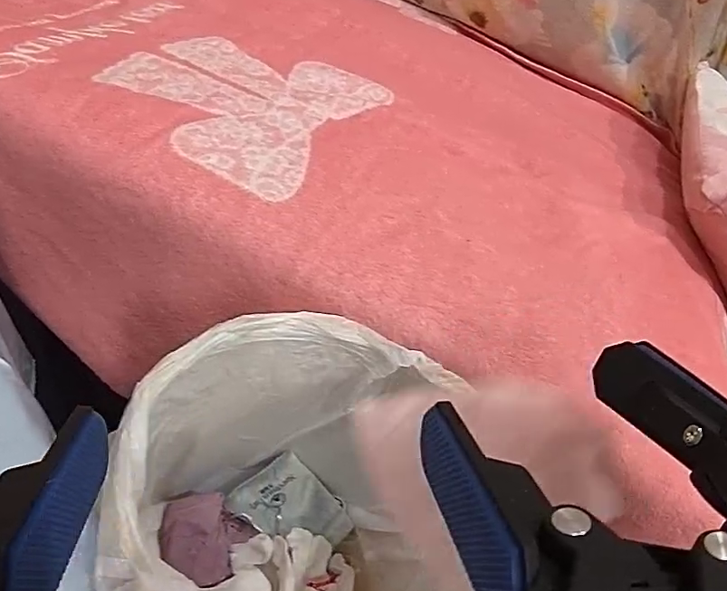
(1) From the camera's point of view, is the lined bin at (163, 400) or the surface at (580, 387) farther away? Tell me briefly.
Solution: Probably the surface at (580, 387).
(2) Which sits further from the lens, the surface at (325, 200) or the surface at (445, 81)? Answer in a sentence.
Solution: The surface at (445, 81) is further.
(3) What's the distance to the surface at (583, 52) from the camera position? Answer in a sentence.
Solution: It's about 80.2 cm away.
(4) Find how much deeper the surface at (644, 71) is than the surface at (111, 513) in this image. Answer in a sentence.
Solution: The surface at (644, 71) is farther by 56.2 cm.
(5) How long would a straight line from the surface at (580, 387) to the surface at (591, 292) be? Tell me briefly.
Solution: Looks like 11.6 cm.
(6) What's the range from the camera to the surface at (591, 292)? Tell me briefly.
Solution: Close to 45.9 cm.
